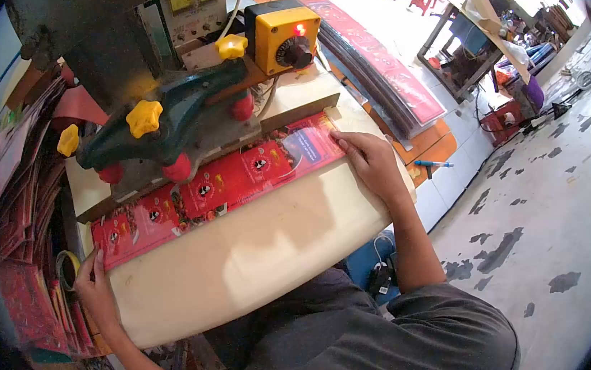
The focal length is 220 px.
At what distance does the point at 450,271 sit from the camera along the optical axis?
680 millimetres

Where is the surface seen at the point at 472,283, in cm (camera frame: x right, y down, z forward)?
(58.7, 33.9, 50.7)

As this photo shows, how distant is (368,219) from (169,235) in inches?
13.62

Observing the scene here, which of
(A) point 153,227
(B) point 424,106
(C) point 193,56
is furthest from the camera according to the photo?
(B) point 424,106

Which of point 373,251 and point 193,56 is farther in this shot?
point 373,251

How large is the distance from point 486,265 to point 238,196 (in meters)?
0.83

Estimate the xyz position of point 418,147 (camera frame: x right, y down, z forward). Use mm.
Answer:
(279, -83, 442)

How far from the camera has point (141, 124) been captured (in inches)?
5.81

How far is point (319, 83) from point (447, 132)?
0.37 m

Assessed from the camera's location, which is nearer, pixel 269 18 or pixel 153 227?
pixel 269 18

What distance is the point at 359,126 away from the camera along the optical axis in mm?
427

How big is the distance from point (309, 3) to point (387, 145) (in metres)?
0.52

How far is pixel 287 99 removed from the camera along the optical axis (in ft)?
1.39

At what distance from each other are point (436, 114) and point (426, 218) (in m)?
1.15

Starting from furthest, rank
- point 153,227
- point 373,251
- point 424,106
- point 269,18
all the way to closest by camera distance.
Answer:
point 373,251 → point 424,106 → point 153,227 → point 269,18

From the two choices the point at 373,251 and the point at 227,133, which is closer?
the point at 227,133

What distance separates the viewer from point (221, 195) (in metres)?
0.35

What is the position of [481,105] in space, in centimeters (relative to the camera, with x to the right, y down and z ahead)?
(233.7, -96.1, 190.6)

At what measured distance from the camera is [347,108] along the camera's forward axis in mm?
441

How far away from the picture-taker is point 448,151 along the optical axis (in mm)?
454

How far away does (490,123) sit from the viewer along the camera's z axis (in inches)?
64.74

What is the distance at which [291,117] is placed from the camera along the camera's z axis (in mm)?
415

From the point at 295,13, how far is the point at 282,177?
0.838 feet
